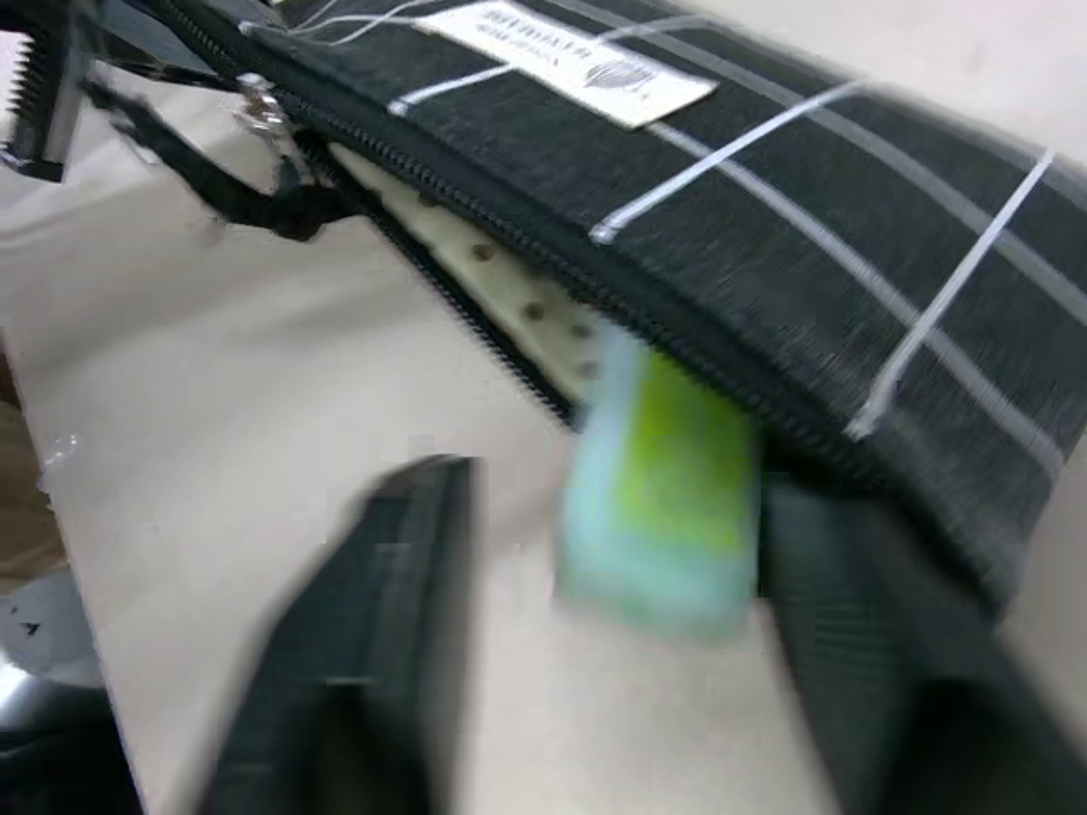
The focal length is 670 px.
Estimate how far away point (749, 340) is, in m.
0.079
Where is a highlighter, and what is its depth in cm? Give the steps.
Location: (663, 493)
Endpoints: (572, 463), (760, 504)
Size in pixels = √((760 − 572)² + (504 − 463)²) = 192 px
Real size ≈ 2.5 cm
Depth = focal length × real size ÷ size in pixels = 670 × 2.5 ÷ 192 = 8.7 cm
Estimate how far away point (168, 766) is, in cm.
17.1
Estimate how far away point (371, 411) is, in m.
0.190
